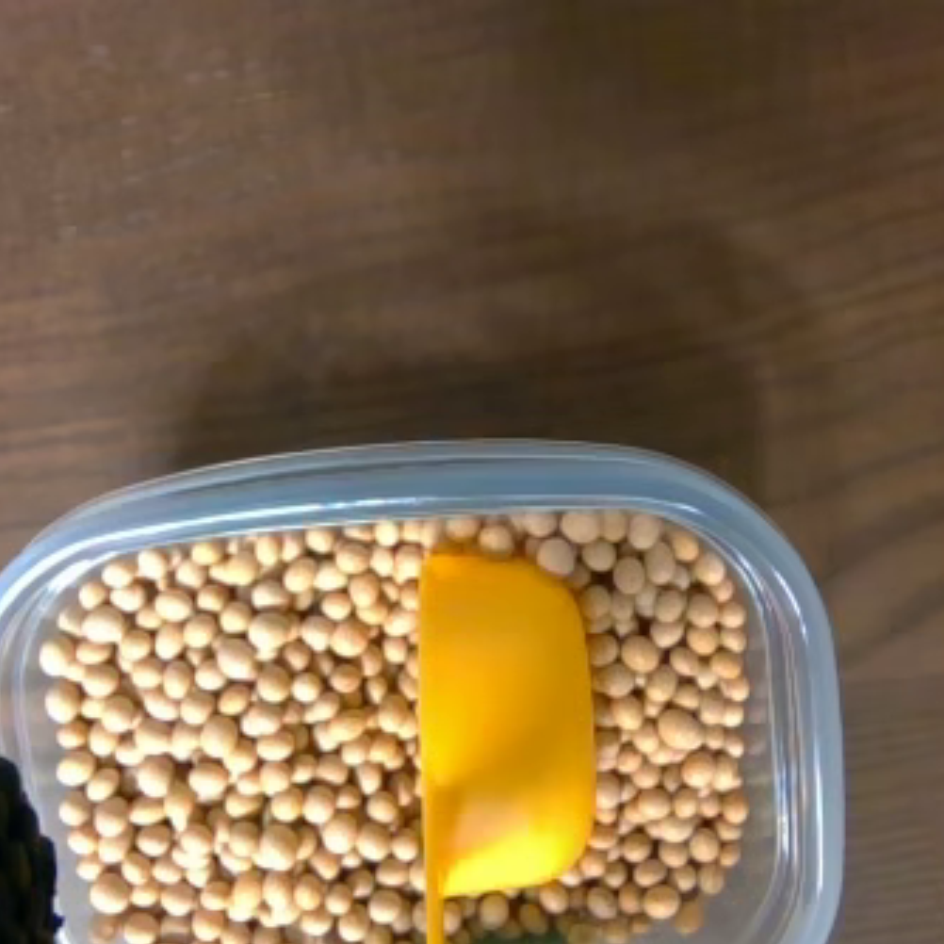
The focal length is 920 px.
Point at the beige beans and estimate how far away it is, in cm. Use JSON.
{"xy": [258, 739], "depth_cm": 18.0}
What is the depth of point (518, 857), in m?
0.17
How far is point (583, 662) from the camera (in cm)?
17.2
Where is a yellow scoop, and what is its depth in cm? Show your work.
Pixel: (507, 719)
Opposite edges: (419, 781), (594, 781)
Size in pixels = 594 − 419 = 175 px
Actual size ≈ 3.3 cm
Depth = focal length × actual size / size in pixels = 920 × 3.3 / 175 = 17.3 cm
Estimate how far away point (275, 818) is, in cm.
18.3
